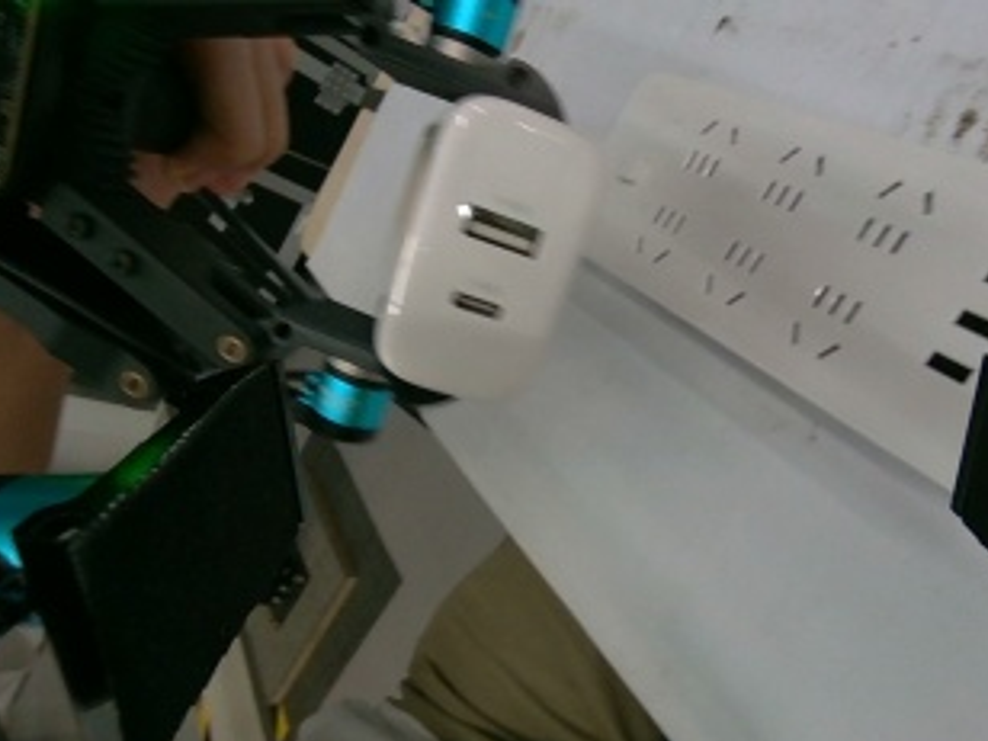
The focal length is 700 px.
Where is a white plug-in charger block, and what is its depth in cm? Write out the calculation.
Pixel: (505, 194)
Edge pixels: (446, 393), (527, 109)
Size in the image = √((527 − 446)² + (393 − 109)²) = 295 px
Real size ≈ 5.0 cm
Distance from the camera = focal length × real size / size in the image = 700 × 5.0 / 295 = 11.9 cm
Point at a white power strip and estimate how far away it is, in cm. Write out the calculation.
Pixel: (867, 258)
Edge pixels: (837, 418), (914, 150)
Size in the image = √((914 − 837)² + (418 − 150)²) = 279 px
Real size ≈ 8.9 cm
Distance from the camera = focal length × real size / size in the image = 700 × 8.9 / 279 = 22.3 cm
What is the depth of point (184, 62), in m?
0.163
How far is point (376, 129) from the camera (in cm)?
56.5
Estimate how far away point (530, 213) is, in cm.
11.5
